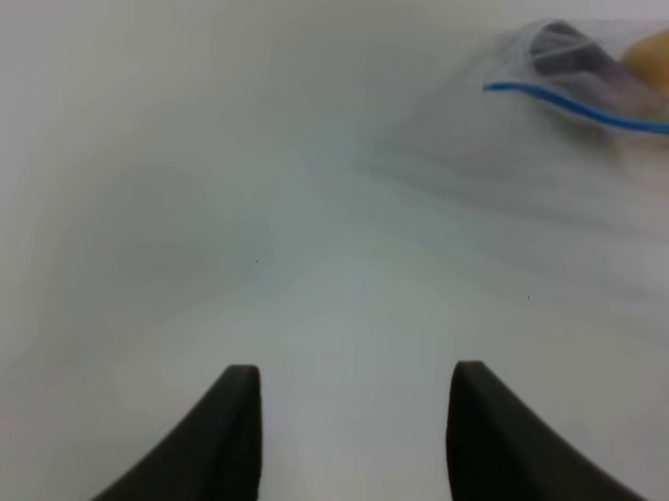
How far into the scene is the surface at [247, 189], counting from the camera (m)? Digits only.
0.471
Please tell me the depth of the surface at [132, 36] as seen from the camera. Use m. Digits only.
0.553
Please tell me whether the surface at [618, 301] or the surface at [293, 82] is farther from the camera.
surface at [293, 82]
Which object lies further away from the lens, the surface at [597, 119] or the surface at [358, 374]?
surface at [597, 119]
